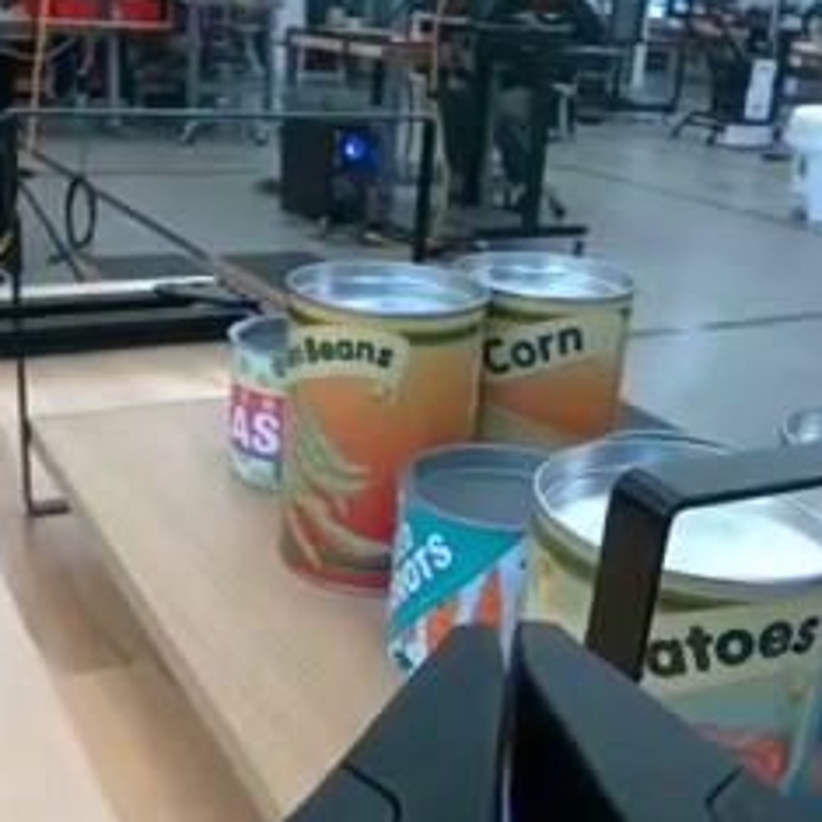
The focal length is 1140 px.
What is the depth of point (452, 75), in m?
4.800
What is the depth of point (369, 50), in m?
4.985
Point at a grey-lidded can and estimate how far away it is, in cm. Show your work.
Position in the image: (260, 334)
Edge pixels: (257, 316), (257, 484)
Size in the image = 484 - 316 = 168 px
True size: about 7.2 cm
Distance from the camera = focal length * true size / size in the image = 1140 * 7.2 / 168 = 48.9 cm
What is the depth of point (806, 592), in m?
0.213
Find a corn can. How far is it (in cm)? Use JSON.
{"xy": [557, 323], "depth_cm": 37.7}
